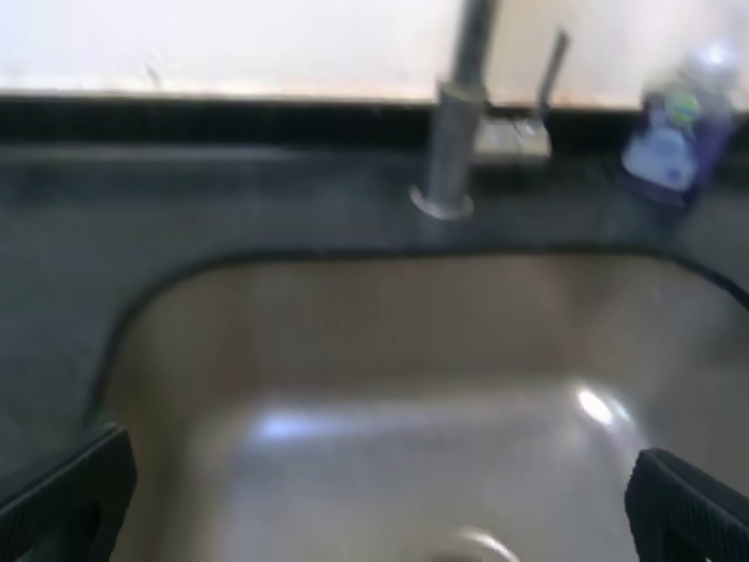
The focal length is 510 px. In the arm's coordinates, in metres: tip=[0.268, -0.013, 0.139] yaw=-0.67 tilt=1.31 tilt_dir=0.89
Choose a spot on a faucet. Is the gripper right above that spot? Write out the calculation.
Faucet: pixel (456, 108)
Spot straight below the gripper: below the picture
Offset right in the picture ≈ 0.049 m
Offset up in the picture ≈ 0.292 m
Picture right, in the arm's axes = (cos(yaw), sin(yaw)) = (cos(-0.67), sin(-0.67)) = (0.784, -0.621)
Picture up, in the arm's axes = (-sin(yaw), cos(yaw)) = (0.621, 0.784)
Move = offset right × picture right + offset up × picture up = 0.049 × (0.784, -0.621) + 0.292 × (0.621, 0.784) = (0.220, 0.198) m
New position = tip + move = (0.268, -0.013) + (0.220, 0.198) = (0.488, 0.185) m
Distance to move = √(0.220² + 0.198²) = 0.296 m
Lined up (within 0.02 m)? 0.296 ≥ 0.02, so no
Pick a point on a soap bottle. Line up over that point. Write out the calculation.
Soap bottle: pixel (679, 127)
Spot straight below the gripper: below the picture
Offset right in the picture ≈ 0.238 m
Offset up in the picture ≈ 0.342 m
Picture right, in the arm's axes = (cos(yaw), sin(yaw)) = (cos(-0.67), sin(-0.67)) = (0.784, -0.621)
Picture up, in the arm's axes = (-sin(yaw), cos(yaw)) = (0.621, 0.784)
Move = offset right × picture right + offset up × picture up = 0.238 × (0.784, -0.621) + 0.342 × (0.621, 0.784) = (0.399, 0.120) m
New position = tip + move = (0.268, -0.013) + (0.399, 0.120) = (0.667, 0.107) m
Distance to move = √(0.399² + 0.120²) = 0.417 m
Lined up to begin with (within 0.02 m)? 0.417 ≥ 0.02, so no
